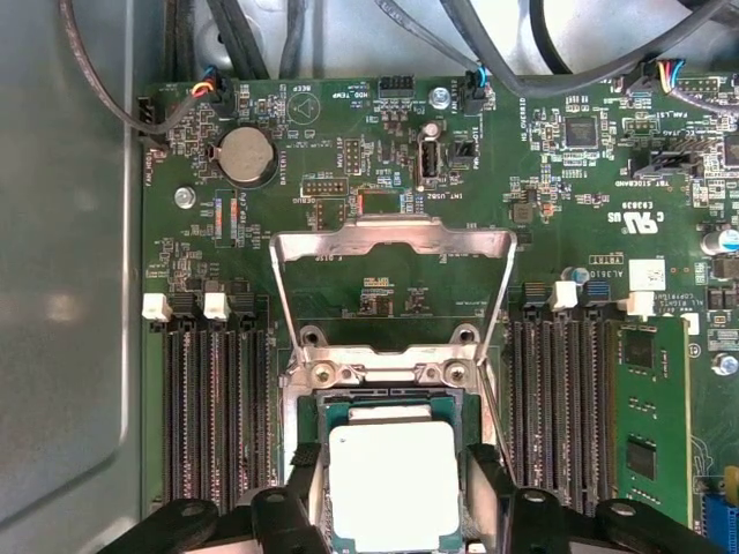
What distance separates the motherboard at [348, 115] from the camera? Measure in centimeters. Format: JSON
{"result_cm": 16.9}
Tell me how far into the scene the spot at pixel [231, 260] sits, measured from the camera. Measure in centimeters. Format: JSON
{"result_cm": 16.8}
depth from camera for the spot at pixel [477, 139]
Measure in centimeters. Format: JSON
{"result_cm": 16.8}
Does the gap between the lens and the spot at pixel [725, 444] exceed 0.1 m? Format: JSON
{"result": true}
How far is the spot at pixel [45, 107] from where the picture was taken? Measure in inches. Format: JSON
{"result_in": 4.9}
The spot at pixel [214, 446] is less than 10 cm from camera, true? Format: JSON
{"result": false}
